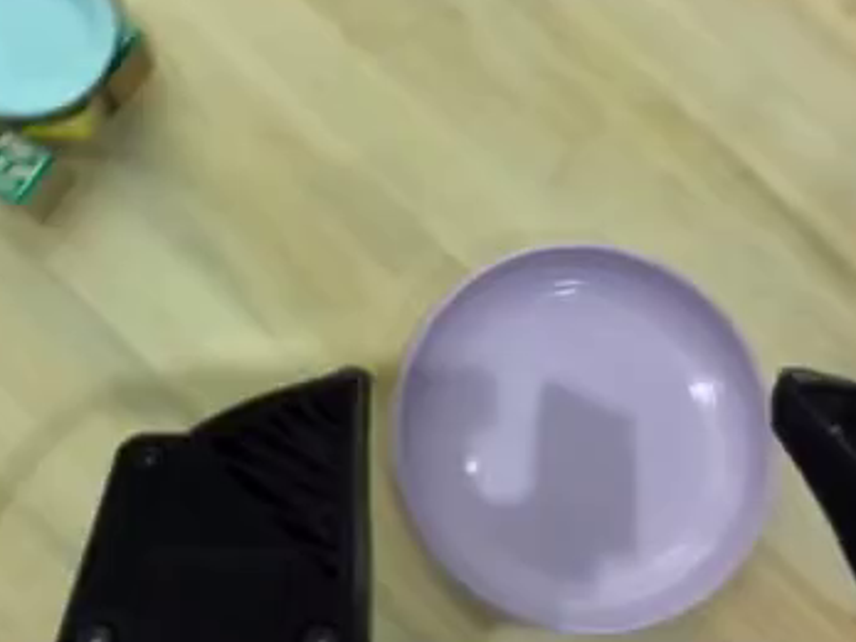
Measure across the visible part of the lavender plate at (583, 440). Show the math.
Actual size ≈ 17.6 cm
Opposite edges: (583, 248), (583, 630)
Size in the image = 630 − 248 = 382 px
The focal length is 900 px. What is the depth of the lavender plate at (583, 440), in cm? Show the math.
Depth = focal length × actual size ÷ size in the image = 900 × 17.6 ÷ 382 = 41.5 cm
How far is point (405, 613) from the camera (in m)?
0.413
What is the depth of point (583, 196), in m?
0.452
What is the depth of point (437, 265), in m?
0.441
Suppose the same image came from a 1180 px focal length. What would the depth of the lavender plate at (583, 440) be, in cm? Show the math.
Depth = focal length × actual size ÷ size in the image = 1180 × 17.6 ÷ 382 = 54.4 cm
